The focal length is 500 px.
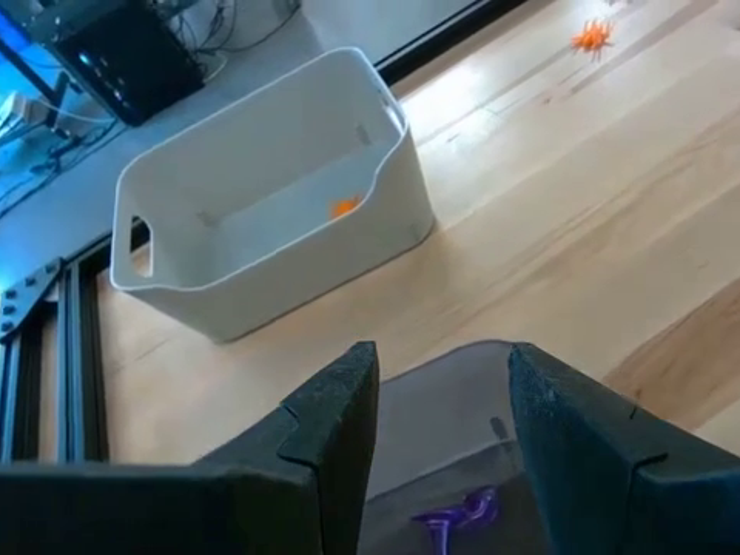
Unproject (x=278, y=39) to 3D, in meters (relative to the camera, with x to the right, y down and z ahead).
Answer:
(-0.495, -1.298, 2.757)

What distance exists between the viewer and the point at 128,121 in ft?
9.182

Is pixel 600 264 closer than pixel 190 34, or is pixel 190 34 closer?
pixel 600 264

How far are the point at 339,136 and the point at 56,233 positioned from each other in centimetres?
246.7

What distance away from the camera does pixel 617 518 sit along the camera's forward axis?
0.062 meters

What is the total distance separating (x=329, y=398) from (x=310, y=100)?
32.9 centimetres

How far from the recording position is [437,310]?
0.959 feet

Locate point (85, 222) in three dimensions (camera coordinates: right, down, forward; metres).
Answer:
(-1.294, -0.250, 2.356)

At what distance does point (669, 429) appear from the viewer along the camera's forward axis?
2.60 inches

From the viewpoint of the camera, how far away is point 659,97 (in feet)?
1.057

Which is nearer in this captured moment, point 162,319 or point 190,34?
point 162,319

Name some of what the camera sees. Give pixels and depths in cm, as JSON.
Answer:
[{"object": "purple trinket", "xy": [455, 517], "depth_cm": 22.2}]

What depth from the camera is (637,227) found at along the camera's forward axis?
0.273 metres

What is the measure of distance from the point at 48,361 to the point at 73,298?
0.052 meters

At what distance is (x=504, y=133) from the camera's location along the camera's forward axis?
0.358 metres

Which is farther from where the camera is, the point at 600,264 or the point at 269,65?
the point at 269,65

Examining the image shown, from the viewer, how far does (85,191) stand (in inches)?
99.69

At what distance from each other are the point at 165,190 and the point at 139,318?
100 mm
